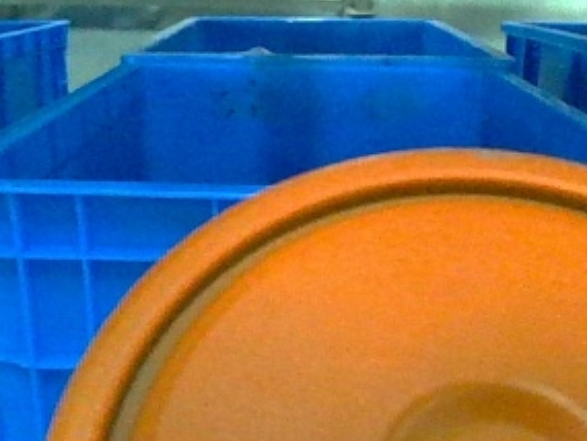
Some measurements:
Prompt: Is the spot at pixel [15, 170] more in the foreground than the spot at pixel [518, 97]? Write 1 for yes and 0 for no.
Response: 1

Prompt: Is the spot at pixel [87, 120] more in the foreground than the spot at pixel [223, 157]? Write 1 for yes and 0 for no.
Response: 1

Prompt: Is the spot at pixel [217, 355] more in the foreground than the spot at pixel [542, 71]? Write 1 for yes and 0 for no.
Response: 1

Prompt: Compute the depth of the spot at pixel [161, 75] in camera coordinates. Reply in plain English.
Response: The camera is 72.6 centimeters from the spot at pixel [161, 75].

